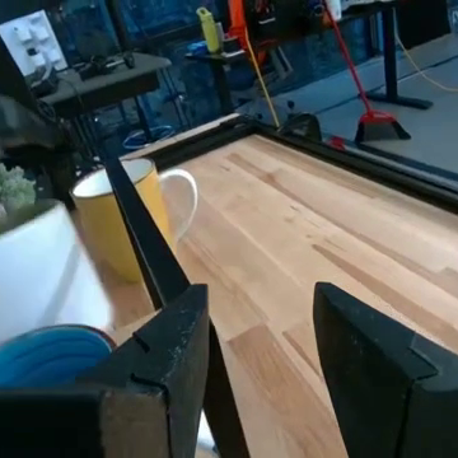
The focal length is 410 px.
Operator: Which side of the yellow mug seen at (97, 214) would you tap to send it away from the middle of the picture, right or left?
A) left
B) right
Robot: B
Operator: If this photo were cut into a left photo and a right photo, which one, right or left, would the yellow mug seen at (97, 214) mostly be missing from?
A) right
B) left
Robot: A
